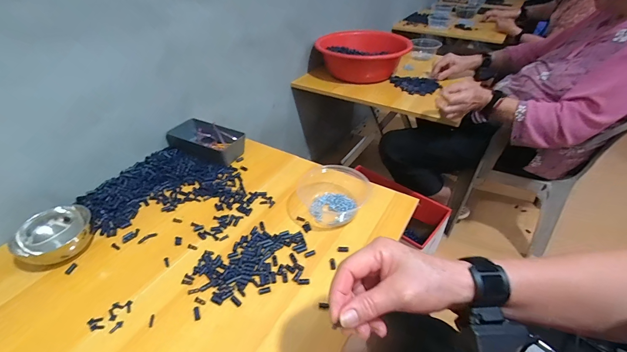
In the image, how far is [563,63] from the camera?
828 millimetres

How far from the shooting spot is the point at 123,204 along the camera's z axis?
0.602m

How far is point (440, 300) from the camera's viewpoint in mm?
276

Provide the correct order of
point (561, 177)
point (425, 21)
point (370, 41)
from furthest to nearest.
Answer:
point (425, 21)
point (370, 41)
point (561, 177)

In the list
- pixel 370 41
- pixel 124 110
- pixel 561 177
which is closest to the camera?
pixel 124 110

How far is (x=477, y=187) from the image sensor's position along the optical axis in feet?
4.431

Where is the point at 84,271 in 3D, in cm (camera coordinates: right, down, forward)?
(-36.8, 15.5, 49.1)

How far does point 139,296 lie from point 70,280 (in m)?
0.125

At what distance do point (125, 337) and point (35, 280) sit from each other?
0.667 feet

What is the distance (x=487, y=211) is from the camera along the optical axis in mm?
1313

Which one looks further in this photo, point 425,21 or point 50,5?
point 425,21

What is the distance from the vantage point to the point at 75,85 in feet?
1.964

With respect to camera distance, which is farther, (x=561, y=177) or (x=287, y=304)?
(x=561, y=177)

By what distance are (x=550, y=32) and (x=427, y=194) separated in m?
1.022

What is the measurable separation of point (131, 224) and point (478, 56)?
1.150m

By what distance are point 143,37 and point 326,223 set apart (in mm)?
550

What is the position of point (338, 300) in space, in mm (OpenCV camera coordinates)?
(23, 115, 281)

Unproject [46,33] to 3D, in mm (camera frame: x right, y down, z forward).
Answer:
(-475, -254, 543)

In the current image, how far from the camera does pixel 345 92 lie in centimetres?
104.0

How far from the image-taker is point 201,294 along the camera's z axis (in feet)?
1.509

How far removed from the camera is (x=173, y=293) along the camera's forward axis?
1.517 ft

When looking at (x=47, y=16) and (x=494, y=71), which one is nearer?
(x=47, y=16)

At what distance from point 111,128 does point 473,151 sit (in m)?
1.003
